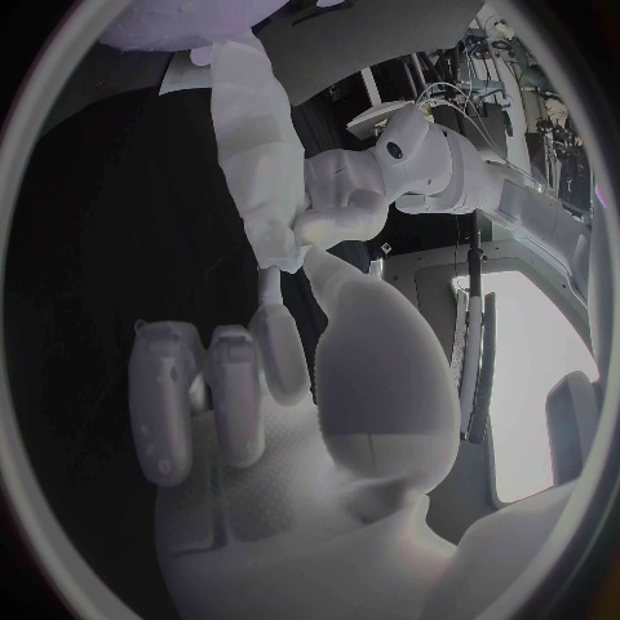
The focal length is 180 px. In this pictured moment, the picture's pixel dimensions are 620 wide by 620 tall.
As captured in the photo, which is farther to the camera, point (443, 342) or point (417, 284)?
point (417, 284)

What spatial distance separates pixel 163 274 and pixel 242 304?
1.006 ft

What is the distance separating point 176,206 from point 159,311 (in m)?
0.268

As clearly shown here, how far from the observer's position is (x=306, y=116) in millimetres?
1134

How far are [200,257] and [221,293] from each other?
125 mm

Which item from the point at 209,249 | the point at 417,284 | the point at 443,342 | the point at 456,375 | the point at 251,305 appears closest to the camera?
the point at 456,375

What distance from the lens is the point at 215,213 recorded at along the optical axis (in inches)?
21.55

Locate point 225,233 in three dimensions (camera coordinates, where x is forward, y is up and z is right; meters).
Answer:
(0.589, 0.231, -0.299)

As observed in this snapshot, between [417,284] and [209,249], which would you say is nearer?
[209,249]

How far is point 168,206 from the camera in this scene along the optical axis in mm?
395

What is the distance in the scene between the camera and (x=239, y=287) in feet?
2.107

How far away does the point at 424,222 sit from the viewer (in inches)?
84.70

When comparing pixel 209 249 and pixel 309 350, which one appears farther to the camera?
pixel 309 350

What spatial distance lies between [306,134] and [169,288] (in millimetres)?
1343

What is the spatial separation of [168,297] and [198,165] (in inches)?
15.30

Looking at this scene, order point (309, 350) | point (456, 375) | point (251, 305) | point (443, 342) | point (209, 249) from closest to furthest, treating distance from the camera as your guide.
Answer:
1. point (456, 375)
2. point (209, 249)
3. point (251, 305)
4. point (309, 350)
5. point (443, 342)

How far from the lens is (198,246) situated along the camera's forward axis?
49.5 centimetres

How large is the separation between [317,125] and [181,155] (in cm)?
142.3

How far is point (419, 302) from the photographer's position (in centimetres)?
184.9

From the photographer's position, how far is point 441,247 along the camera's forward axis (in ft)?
7.216

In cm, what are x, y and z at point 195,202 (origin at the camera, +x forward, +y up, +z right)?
(47.7, 29.2, -37.1)

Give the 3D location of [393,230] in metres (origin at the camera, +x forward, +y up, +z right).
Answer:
(2.487, 1.023, 1.423)

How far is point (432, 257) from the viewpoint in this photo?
2197mm
